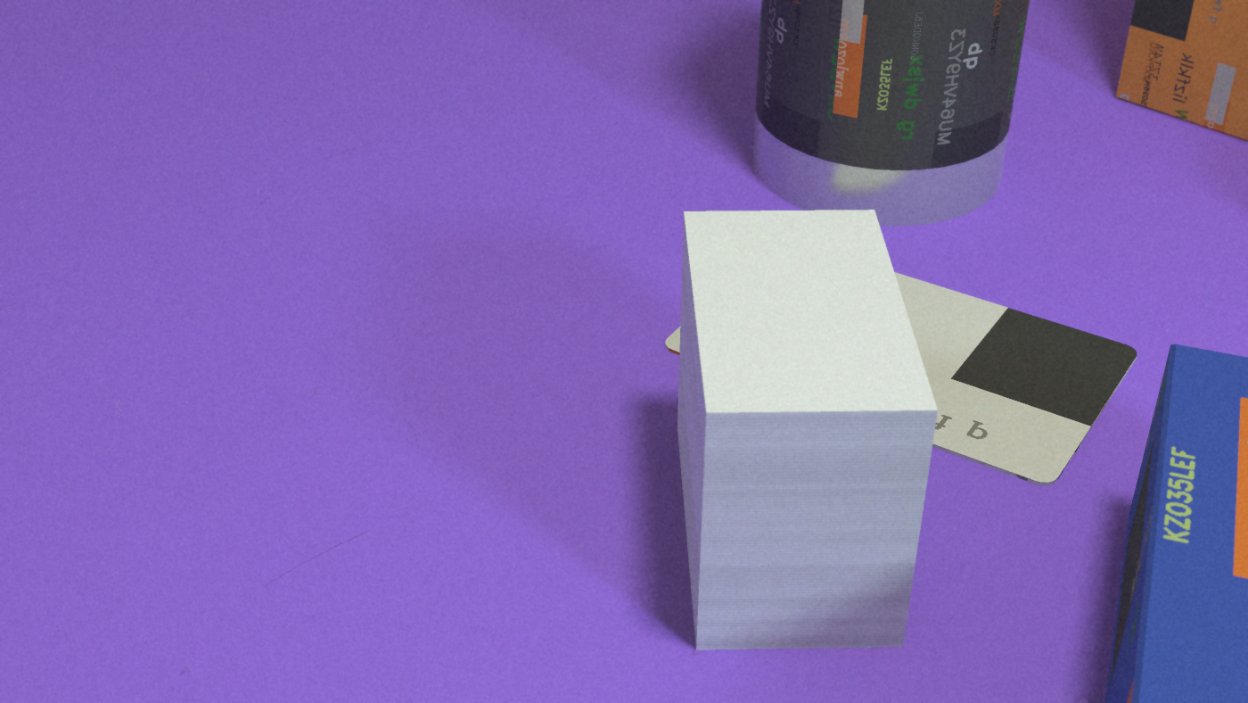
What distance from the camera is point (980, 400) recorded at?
0.314 meters

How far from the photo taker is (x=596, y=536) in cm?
28.1

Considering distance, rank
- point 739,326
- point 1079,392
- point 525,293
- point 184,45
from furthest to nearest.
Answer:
point 184,45 > point 525,293 > point 1079,392 > point 739,326

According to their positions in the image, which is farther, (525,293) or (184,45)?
(184,45)

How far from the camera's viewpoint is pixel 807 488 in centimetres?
23.9

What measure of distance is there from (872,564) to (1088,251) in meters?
0.146

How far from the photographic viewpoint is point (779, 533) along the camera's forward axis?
0.244 m

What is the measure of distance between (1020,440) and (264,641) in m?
0.147

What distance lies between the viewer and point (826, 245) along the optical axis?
0.270 meters

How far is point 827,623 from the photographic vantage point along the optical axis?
25.5 centimetres

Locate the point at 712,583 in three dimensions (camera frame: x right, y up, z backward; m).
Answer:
(0.014, -0.037, -0.250)

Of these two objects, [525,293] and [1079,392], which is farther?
[525,293]

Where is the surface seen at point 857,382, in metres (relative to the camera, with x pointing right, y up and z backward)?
(0.035, -0.005, -0.237)

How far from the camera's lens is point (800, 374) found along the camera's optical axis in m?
0.238

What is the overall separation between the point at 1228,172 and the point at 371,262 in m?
0.216

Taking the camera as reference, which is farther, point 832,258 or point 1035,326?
point 1035,326

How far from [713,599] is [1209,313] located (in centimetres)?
15.3

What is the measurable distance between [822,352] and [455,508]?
81 mm

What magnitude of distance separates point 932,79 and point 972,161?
27 millimetres

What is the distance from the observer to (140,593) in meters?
0.269

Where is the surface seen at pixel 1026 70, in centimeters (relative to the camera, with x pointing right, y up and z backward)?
(11.5, 8.0, -44.7)

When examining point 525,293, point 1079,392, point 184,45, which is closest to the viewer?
point 1079,392

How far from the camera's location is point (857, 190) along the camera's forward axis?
0.369m
